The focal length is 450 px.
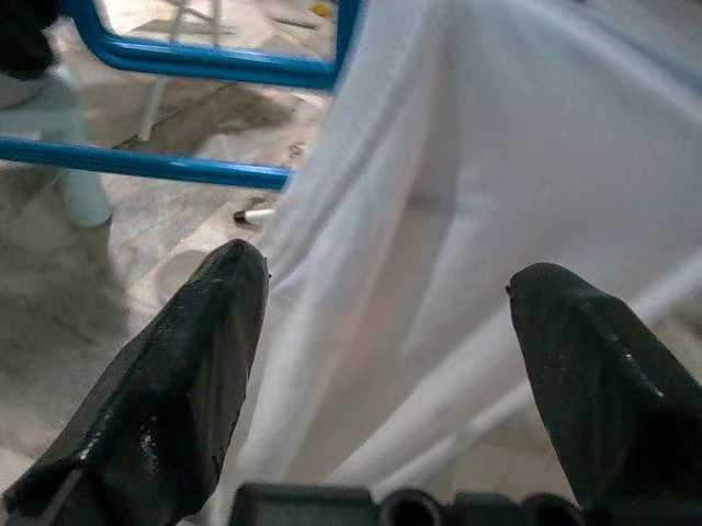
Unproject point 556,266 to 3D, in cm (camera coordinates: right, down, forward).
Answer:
(4.4, 0.2, 9.5)

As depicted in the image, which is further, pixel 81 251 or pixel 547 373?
pixel 81 251

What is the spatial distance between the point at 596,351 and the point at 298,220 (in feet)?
0.34

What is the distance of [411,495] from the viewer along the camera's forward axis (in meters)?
0.06

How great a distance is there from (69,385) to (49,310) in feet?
0.49

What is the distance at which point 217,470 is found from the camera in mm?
69

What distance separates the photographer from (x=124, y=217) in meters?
0.99

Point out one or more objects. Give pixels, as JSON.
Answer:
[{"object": "cloth", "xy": [462, 218]}]

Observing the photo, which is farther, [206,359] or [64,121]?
[64,121]

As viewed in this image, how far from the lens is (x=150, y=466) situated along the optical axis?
2.31 inches

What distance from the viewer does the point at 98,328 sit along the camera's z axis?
83.9 centimetres

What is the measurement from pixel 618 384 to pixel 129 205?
1.09 m

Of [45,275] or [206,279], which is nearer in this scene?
[206,279]

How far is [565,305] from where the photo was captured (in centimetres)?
7.9

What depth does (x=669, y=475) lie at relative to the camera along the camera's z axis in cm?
6.0

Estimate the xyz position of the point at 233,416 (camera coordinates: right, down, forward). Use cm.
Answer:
(-2.0, 2.7, 7.6)

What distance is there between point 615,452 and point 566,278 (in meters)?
0.03

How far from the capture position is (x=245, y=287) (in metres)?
0.08
